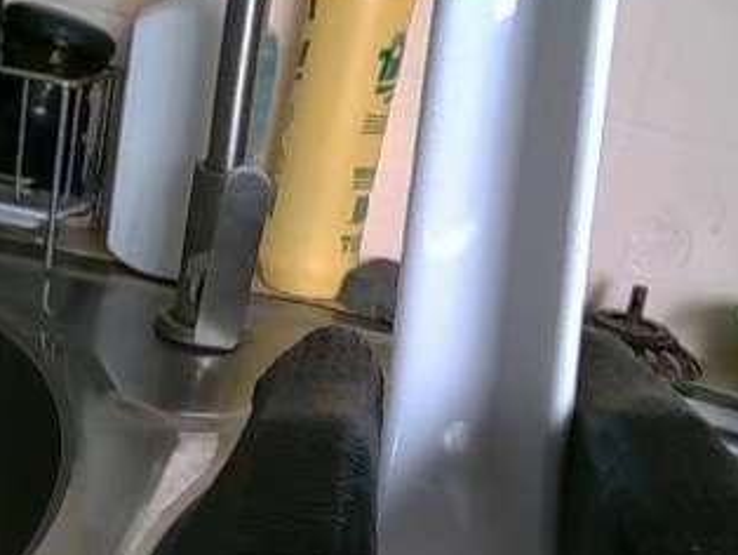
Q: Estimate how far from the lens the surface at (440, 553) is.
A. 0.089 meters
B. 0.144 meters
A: A
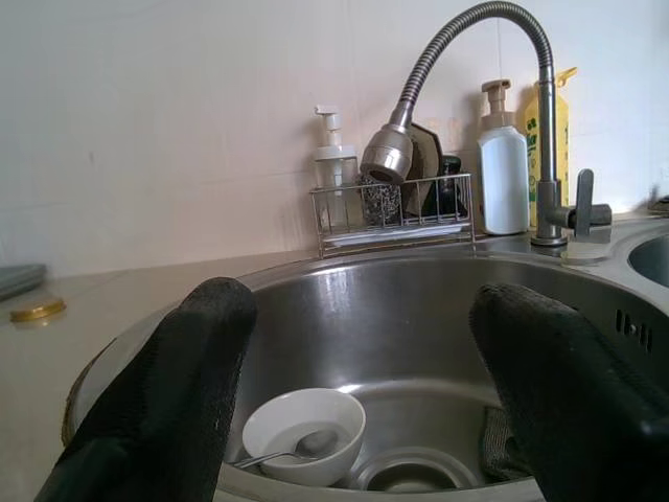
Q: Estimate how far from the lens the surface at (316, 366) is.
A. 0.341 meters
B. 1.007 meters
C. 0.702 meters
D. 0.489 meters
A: D
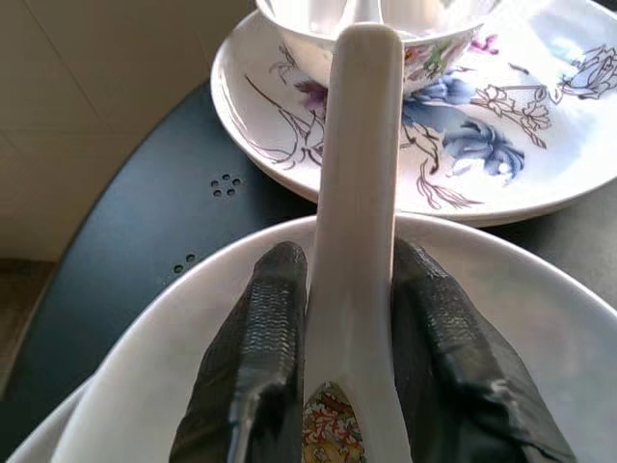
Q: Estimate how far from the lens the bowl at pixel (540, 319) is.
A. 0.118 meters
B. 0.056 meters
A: A
